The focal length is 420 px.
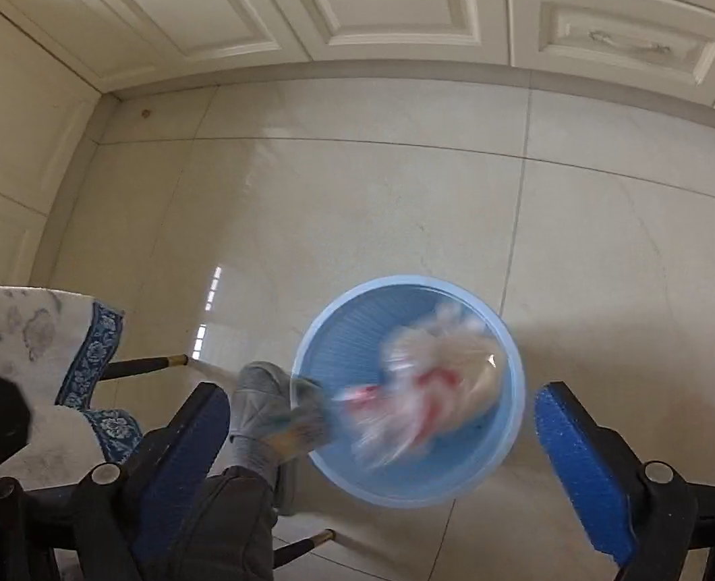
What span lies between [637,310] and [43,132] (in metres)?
1.525

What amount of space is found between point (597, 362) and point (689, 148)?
480 millimetres

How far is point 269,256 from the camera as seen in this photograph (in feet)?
2.633

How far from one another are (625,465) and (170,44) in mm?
1083

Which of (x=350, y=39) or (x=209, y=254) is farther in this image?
(x=209, y=254)

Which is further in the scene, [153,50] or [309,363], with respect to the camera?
[153,50]

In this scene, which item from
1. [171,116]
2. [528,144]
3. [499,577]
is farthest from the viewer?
[171,116]

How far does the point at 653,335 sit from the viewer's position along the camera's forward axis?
56.9 cm

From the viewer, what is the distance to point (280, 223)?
2.657 ft

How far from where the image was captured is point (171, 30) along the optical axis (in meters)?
0.745

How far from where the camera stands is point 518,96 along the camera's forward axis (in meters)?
0.714

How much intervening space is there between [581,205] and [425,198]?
0.285 metres

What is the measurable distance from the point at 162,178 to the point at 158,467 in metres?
1.038

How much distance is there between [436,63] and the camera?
72.1 centimetres

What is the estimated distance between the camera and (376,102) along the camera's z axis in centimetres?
80.1

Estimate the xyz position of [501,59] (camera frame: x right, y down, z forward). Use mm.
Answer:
(261, -423, 644)

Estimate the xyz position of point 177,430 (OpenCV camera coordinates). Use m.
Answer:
(-0.040, 0.031, 0.082)

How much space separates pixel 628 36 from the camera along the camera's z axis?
47.0 centimetres

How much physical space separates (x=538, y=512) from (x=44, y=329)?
2.346 feet

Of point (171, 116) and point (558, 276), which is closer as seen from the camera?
point (558, 276)

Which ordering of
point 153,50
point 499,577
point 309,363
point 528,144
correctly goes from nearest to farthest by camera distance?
point 309,363 → point 499,577 → point 528,144 → point 153,50

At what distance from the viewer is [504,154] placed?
70.3 cm

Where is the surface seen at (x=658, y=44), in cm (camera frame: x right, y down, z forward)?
(48.6, -39.5, 45.1)
